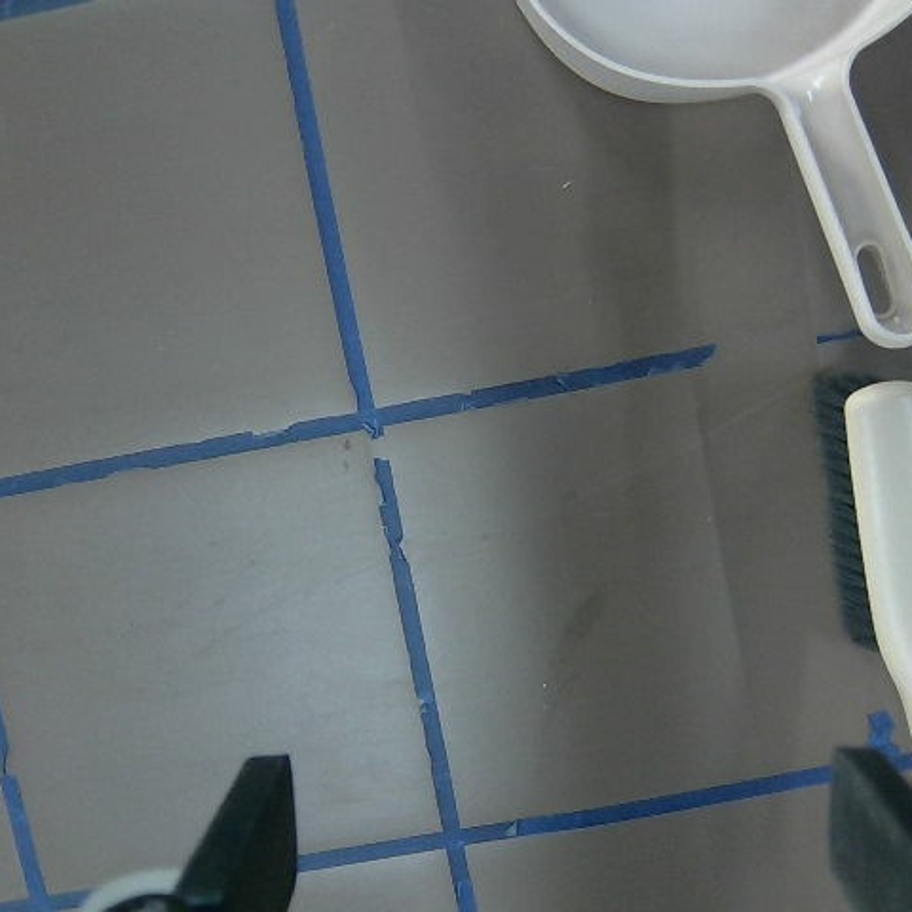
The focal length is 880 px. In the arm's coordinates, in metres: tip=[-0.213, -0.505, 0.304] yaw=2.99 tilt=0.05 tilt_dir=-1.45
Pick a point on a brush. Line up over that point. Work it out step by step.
Brush: at (890, 534)
Spot straight below the gripper: (523, 527)
Error right in the image ≈ 0.170 m
Error up in the image ≈ 0.003 m
Image right, in the arm's axes = (cos(yaw), sin(yaw)) = (cos(2.99), sin(2.99)) = (-0.989, 0.151)
Image up, in the arm's axes = (-sin(yaw), cos(yaw)) = (-0.151, -0.989)
Move = error right × image right + error up × image up = 0.170 × (-0.989, 0.151) + 0.003 × (-0.151, -0.989) = (-0.169, 0.023) m
New position = tip + move = (-0.213, -0.505) + (-0.169, 0.023) = (-0.382, -0.482) m
Length of the move = √((-0.169)² + 0.023²) = 0.171 m
Lined up before moving (within 0.02 m)? 0.171 ≥ 0.02, so no
